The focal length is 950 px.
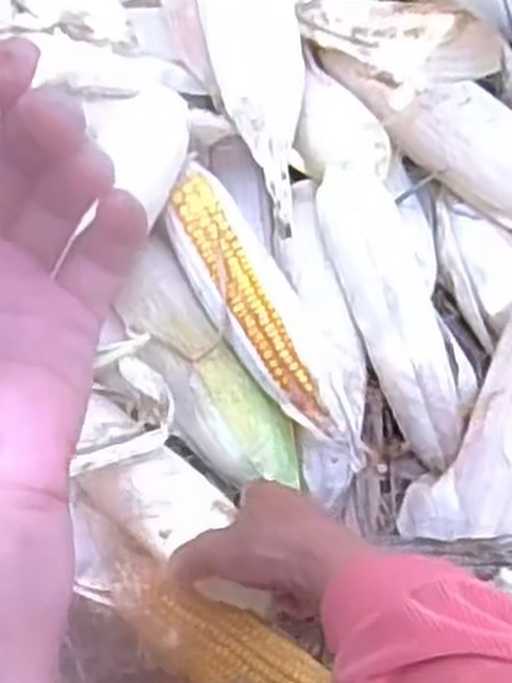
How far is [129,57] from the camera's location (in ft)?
2.267

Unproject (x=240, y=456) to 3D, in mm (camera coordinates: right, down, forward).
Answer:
(-11, 77, 644)

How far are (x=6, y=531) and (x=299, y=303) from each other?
45.6 centimetres

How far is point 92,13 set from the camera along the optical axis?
686 mm

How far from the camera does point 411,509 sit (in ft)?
2.201

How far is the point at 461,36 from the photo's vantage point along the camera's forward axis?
0.633 metres

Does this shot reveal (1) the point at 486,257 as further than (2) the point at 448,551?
Yes

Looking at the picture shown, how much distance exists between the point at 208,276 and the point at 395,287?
0.127 m

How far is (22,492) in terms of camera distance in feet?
0.720

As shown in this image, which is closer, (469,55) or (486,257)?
(469,55)

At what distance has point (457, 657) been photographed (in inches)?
14.57

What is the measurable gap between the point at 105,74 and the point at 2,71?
46.5 centimetres

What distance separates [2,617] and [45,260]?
0.341 feet

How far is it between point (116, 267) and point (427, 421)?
0.434m

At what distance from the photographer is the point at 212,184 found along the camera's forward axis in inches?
26.12

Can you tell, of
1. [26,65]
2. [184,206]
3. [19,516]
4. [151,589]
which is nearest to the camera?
[19,516]

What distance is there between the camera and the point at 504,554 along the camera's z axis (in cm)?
63.1

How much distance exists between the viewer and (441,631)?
0.377 m

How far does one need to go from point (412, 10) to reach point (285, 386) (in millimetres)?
274

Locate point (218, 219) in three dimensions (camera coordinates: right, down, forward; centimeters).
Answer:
(-2.6, -8.4, 65.5)

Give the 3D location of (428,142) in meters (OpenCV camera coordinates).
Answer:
(0.124, -0.143, 0.699)

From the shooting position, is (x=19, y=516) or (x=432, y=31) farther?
(x=432, y=31)

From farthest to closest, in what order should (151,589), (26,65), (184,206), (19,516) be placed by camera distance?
(184,206) → (151,589) → (26,65) → (19,516)
